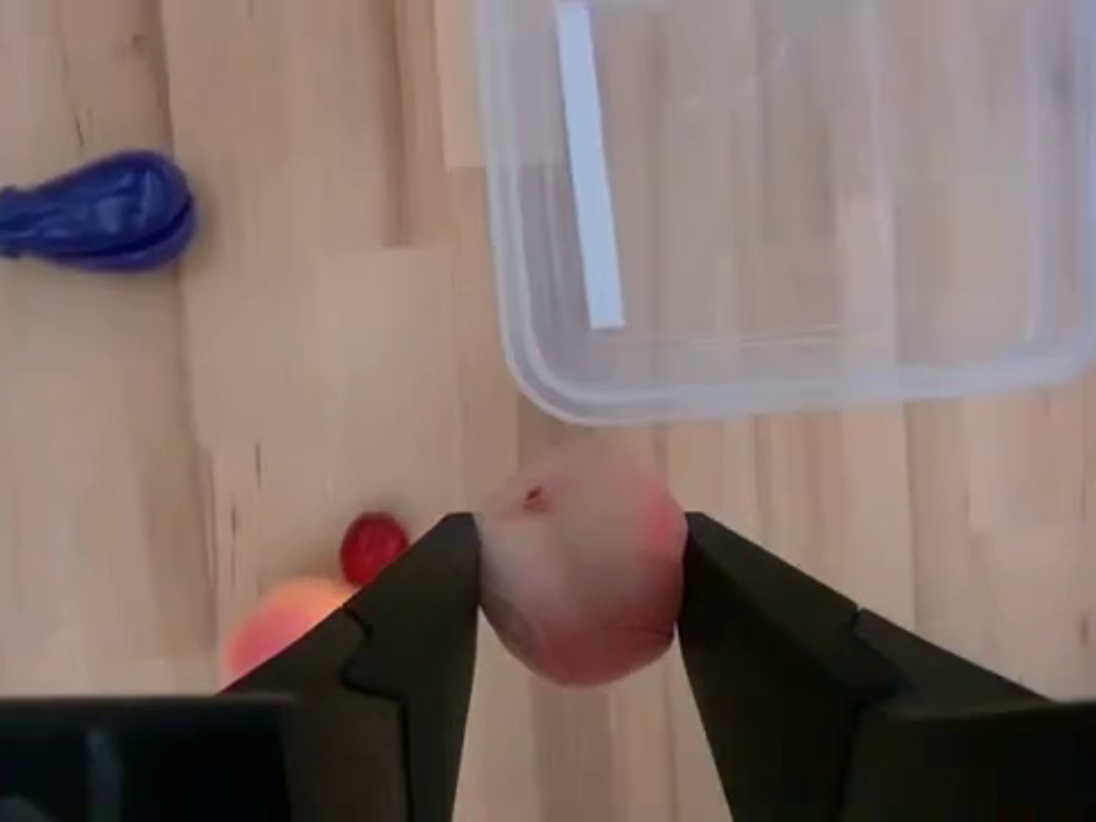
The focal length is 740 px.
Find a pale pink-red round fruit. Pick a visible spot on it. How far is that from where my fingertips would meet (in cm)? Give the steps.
Where the fingertips would meet: pixel (590, 541), depth ~ 10.9 cm
Pale pink-red round fruit: pixel (581, 562), depth ~ 9.9 cm
Ahead = object depth - fingertip depth = 9.9 - 10.9 = -1.0 cm
Right of the fingertips ~ -0.2 cm
Down from the fingertips ~ 0.1 cm
Straight-line distance = sqrt(ahead**2 + right**2 + down**2) = sqrt((-1.0)**2 + (-0.2)**2 + 0.1**2) = 1.0 cm
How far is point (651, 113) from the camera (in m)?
0.266
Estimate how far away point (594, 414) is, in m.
0.210
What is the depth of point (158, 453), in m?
0.259
